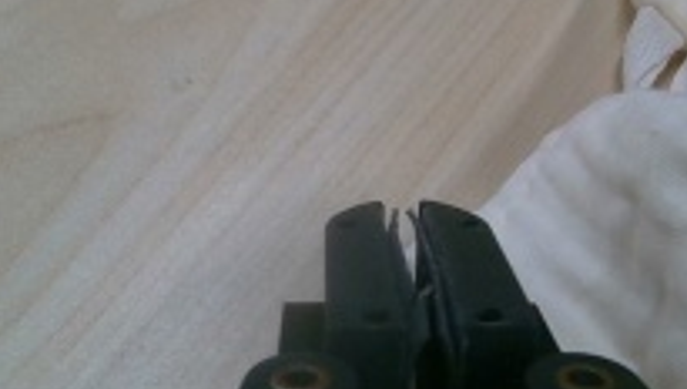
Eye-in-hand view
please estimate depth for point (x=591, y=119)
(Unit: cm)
13.0 centimeters
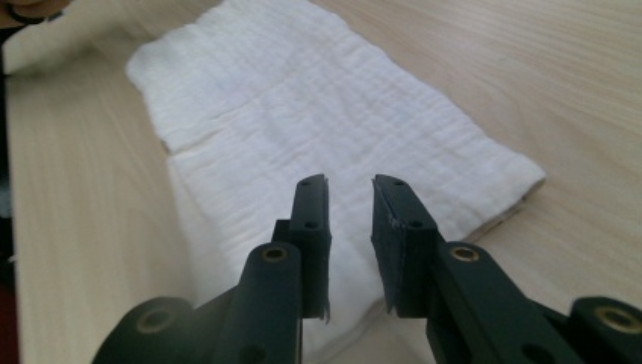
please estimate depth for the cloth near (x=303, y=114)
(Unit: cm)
19.4 centimeters
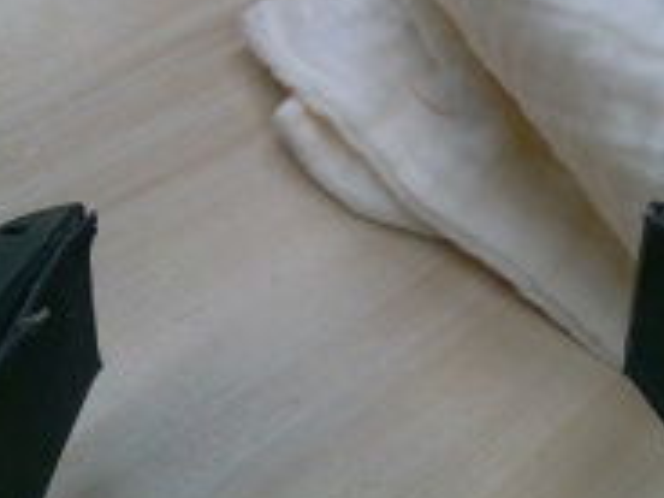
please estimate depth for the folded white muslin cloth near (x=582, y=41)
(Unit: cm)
15.1 centimeters
